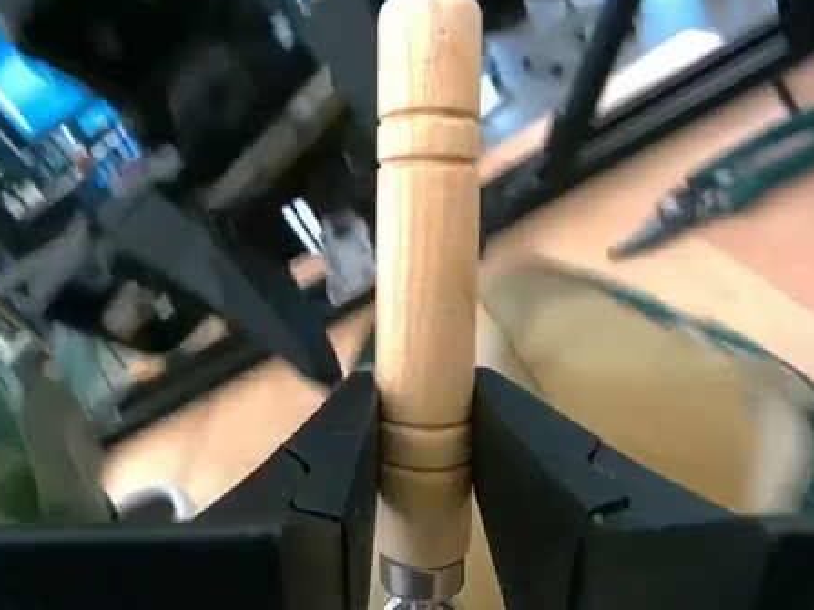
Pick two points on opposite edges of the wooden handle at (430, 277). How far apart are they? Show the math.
Actual span ~ 1.6 cm
Edge pixels: (378, 277), (476, 277)
Apparent span = 476 - 378 = 98 px
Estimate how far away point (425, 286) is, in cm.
9.1
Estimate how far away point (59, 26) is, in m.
0.15
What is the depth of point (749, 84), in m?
0.46
